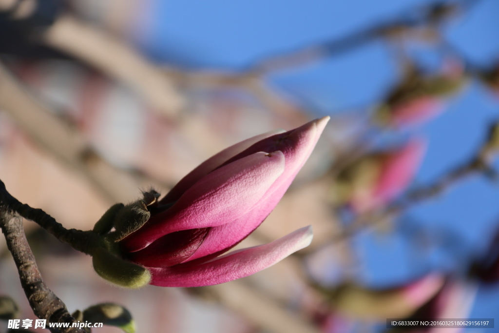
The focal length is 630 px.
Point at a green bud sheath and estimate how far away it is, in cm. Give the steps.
Pixel: (119, 270)
Opposite edges: (92, 257), (147, 283)
Size in pixels = sqrt((147 - 92)**2 + (283 - 257)**2) = 61 px
Actual size ~ 1.7 cm
Distance from the camera = focal length * actual size / size in pixels = 630 * 1.7 / 61 = 17.6 cm
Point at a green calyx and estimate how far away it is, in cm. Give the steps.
Pixel: (126, 216)
Opposite edges: (98, 233), (159, 195)
Size in pixels = sqrt((159 - 98)**2 + (233 - 195)**2) = 72 px
Actual size ~ 2.1 cm
Distance from the camera = focal length * actual size / size in pixels = 630 * 2.1 / 72 = 18.4 cm
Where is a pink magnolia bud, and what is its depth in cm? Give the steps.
Pixel: (224, 212)
Opposite edges: (151, 278), (328, 120)
Size in pixels = sqrt((328 - 151)**2 + (278 - 120)**2) = 237 px
Actual size ~ 7.1 cm
Distance from the camera = focal length * actual size / size in pixels = 630 * 7.1 / 237 = 18.9 cm
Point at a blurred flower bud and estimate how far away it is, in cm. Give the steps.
Pixel: (386, 299)
Opposite edges: (333, 307), (441, 287)
Size in pixels = sqrt((441 - 333)**2 + (307 - 287)**2) = 110 px
Actual size ~ 6.0 cm
Distance from the camera = focal length * actual size / size in pixels = 630 * 6.0 / 110 = 34.4 cm
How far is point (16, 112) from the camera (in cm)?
31.5
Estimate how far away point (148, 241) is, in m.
0.192
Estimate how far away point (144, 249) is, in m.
0.195
